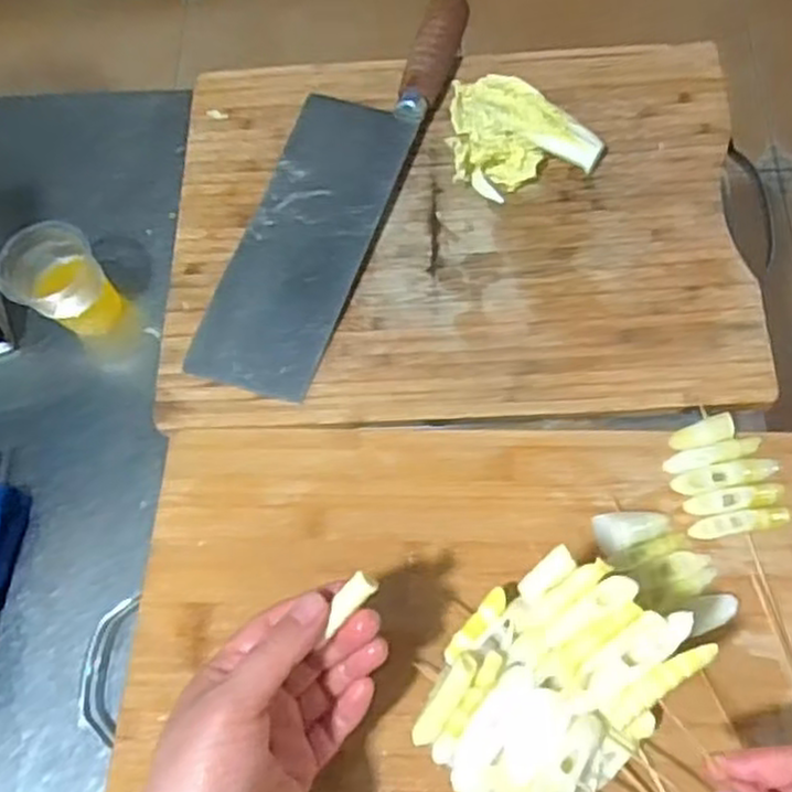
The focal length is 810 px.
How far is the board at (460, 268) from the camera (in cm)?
56.2
